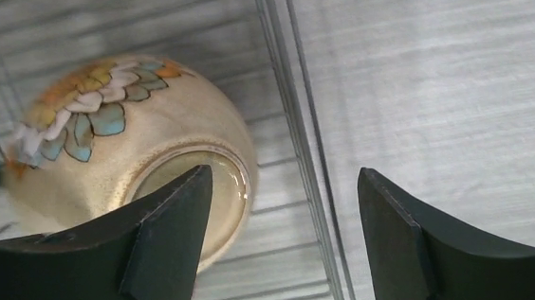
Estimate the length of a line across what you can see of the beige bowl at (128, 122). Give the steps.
Real size ~ 10.2 cm
Edge pixels: (17, 126), (256, 182)
Apparent size = sqrt((256 - 17)**2 + (182 - 126)**2) = 245 px
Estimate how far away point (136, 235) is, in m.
0.079
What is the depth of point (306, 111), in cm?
24.6
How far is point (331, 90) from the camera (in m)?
0.242
